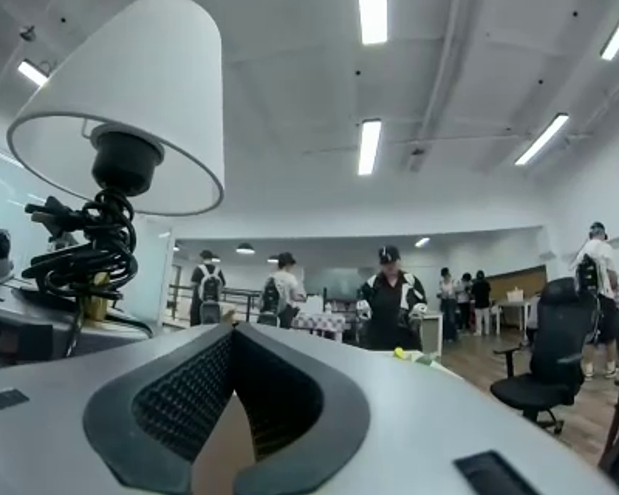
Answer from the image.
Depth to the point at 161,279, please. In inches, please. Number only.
170.0
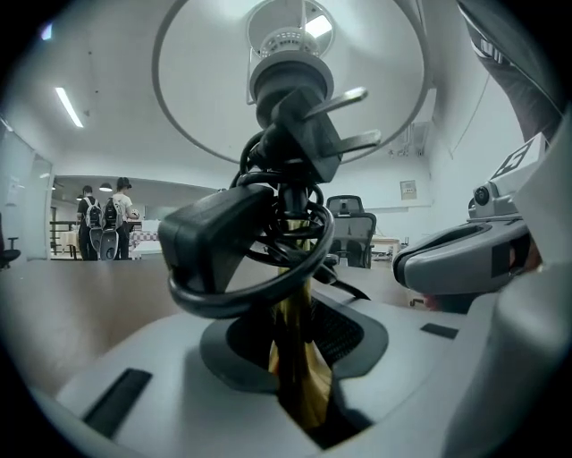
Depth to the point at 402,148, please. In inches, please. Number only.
107.4
